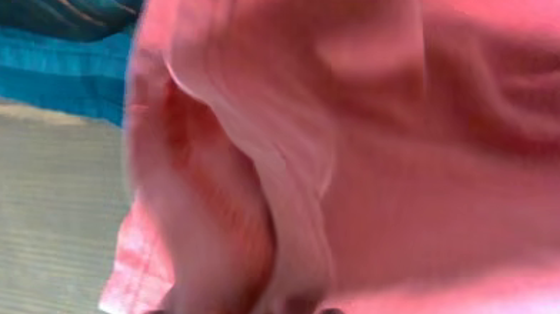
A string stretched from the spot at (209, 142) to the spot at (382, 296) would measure 10 cm.
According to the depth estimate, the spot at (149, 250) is 25 cm from the camera.
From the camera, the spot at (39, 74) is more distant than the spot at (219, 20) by 7 cm.
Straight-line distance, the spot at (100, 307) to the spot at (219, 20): 19 cm.
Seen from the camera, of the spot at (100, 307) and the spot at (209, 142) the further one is the spot at (100, 307).
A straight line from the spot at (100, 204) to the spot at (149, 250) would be 4 cm long.
